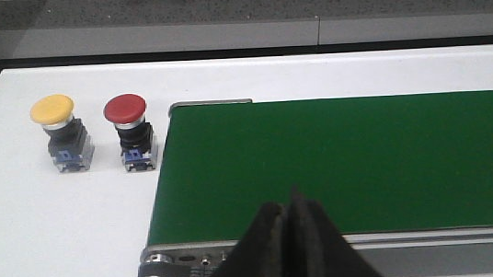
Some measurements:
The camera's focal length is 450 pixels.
**Question:** How wide should I open the fingers to get around the red button at (126, 108)? [cm]
**Answer:** 3.8

**Question:** i need the depth for the red button at (126, 108)
[cm]
**Answer:** 42.3

**Question:** What's the distance to the yellow button at (52, 109) from the camera position? [cm]
**Answer:** 42.1

**Question:** Roughly how far is the red button at (126, 108) from the yellow button at (52, 109) in the actual scene? [cm]
**Answer:** 6.7

